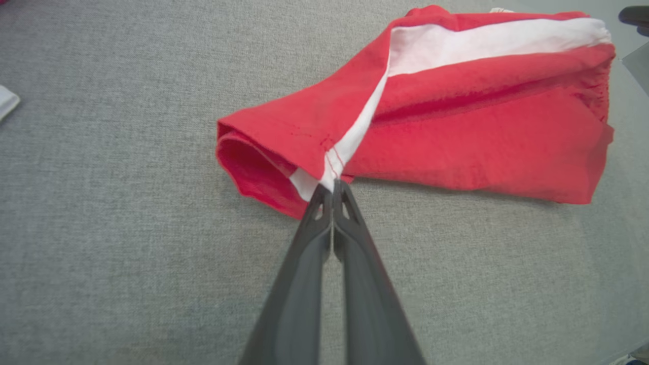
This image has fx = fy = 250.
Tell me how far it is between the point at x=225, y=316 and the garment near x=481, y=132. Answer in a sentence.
It's about 18.6cm.
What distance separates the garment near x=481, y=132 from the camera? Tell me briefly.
Depth: 16.3cm.
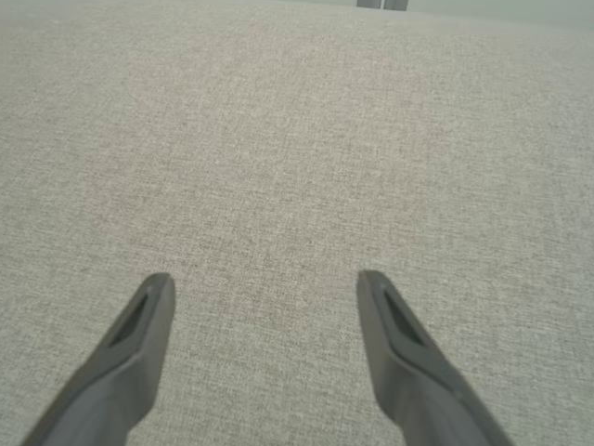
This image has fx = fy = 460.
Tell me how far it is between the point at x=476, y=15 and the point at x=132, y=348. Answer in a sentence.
It's about 75.6cm.
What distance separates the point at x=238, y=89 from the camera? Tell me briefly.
Depth: 29.6cm.
